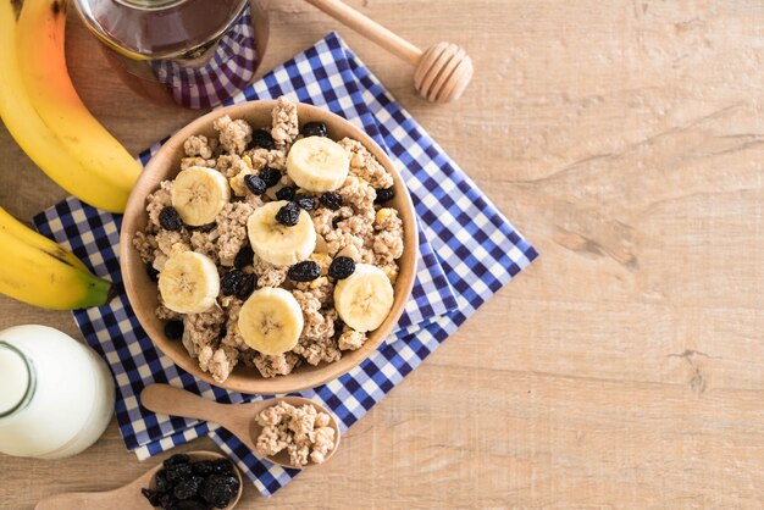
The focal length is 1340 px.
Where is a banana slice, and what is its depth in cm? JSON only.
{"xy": [280, 236], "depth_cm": 61.0}
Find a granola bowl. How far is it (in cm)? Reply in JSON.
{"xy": [254, 264], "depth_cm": 62.2}
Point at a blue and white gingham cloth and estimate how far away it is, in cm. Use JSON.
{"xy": [426, 320], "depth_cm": 69.0}
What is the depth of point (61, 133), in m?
0.648
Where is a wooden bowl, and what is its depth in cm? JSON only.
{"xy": [149, 292], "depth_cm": 64.2}
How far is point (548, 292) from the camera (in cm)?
70.3
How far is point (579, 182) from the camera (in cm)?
70.8
